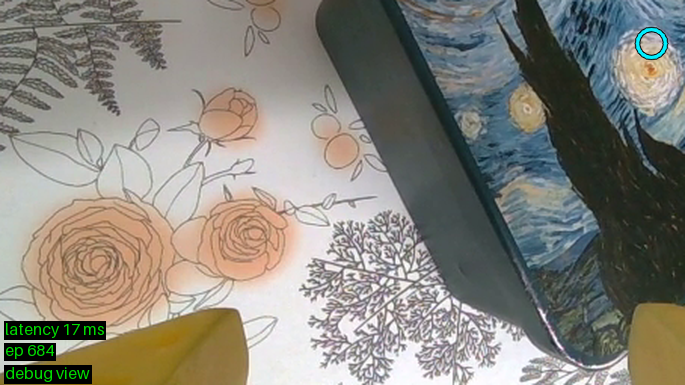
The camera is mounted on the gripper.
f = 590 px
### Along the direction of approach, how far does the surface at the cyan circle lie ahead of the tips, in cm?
8

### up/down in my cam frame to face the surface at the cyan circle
up

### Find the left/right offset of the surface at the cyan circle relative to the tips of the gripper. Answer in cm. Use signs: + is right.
6

